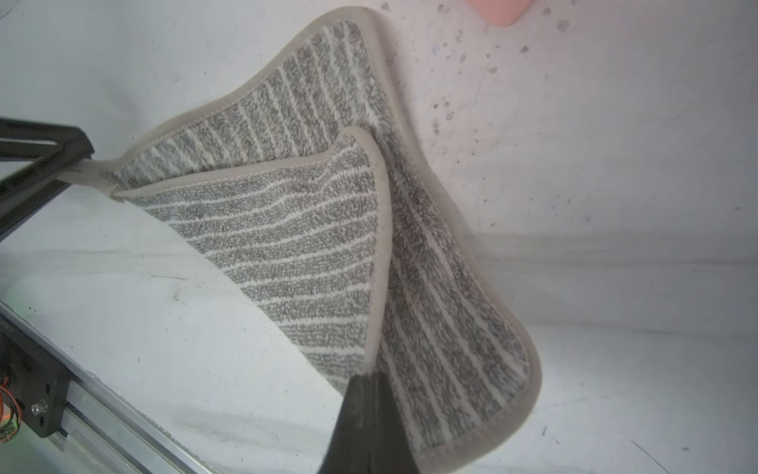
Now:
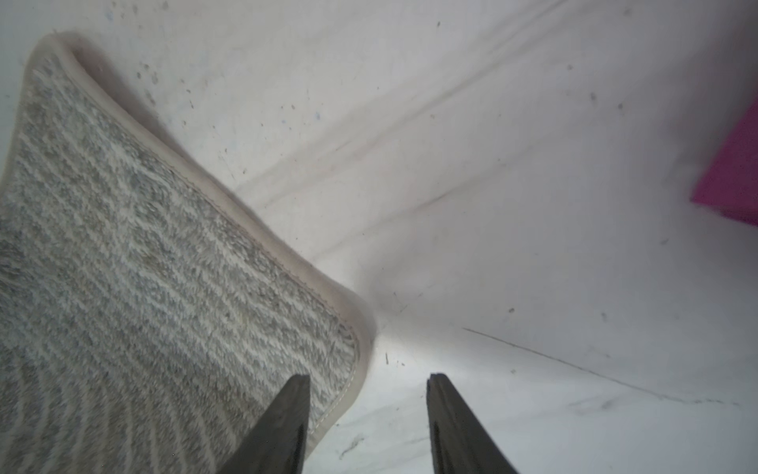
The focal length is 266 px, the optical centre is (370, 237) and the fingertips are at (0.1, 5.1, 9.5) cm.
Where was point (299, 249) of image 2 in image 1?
[511, 307]
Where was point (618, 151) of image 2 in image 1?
out of view
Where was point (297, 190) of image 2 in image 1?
[535, 262]
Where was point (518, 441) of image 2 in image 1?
out of view
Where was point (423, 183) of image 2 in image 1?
[657, 315]
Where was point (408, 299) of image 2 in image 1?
[591, 395]
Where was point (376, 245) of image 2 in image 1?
[583, 339]
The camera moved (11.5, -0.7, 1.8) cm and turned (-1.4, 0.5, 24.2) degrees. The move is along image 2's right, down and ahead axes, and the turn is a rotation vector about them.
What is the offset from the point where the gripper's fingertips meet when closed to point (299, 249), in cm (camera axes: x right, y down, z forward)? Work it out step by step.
In image 1: (511, 307)
Lens distortion: small
With the camera's turn undone = (511, 307) rotated by (1.4, -0.5, -24.2) degrees = (522, 237)
Disparity in x = 522 - 299 = 223 px
Pixels from centre = 522 - 370 = 152 px
Depth = (focal length * move right - pixels from centre * move ahead) / disparity = (266 * 11.5 - 152 * 1.8) / 223 = (3059 - 273.6) / 223 = 2785.4 / 223 = 12.5 cm
Right of the camera = (x - centre x) * depth / focal length = (299 - 370) * 12.5 / 266 = -3.3 cm
Down from the camera = (y - centre y) * depth / focal length = (249 - 237) * 12.5 / 266 = 0.6 cm
From the fingertips = (right, down, depth) - fingertips = (-3.3, 0.6, 12.5) - (0.1, 5.1, 9.5) = (-3.4, -4.5, 3.0) cm
Would the fingertips close on that exact spot? no
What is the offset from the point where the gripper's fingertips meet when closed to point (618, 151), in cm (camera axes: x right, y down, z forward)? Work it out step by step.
In image 1: out of view, so can't triangulate
Depth ~ 9.3 cm
Right of the camera ~ 8.7 cm
Down from the camera ~ -2.8 cm
From the fingertips = (right, down, depth) - fingertips = (8.7, -2.8, 9.3) - (0.1, 5.1, 9.5) = (8.6, -7.9, -0.2) cm
Would the fingertips close on that exact spot? no
